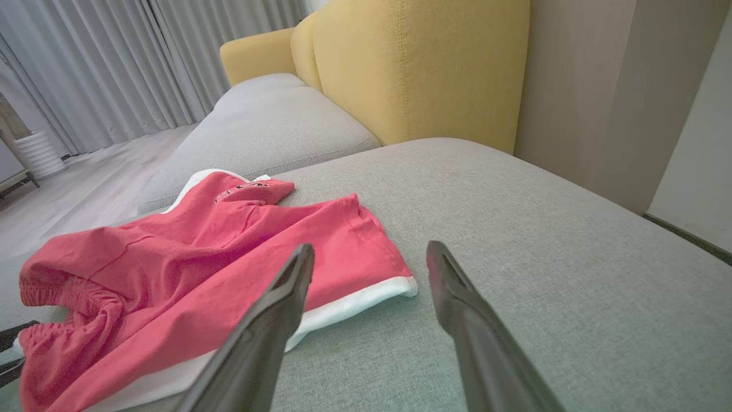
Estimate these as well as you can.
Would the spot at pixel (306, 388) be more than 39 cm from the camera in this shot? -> nope
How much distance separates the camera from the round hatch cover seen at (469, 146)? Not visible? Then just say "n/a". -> n/a
